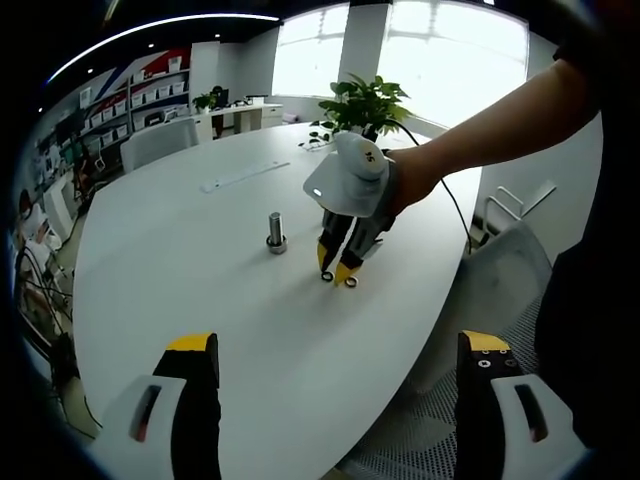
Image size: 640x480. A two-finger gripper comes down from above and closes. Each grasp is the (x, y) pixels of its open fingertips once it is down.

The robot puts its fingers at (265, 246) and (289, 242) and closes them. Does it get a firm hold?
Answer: No

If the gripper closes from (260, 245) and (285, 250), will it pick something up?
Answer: No

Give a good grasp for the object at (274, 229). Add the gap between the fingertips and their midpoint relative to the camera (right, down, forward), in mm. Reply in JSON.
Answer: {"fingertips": [[257, 235], [295, 230]], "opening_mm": 61, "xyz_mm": [-84, -19, 320]}

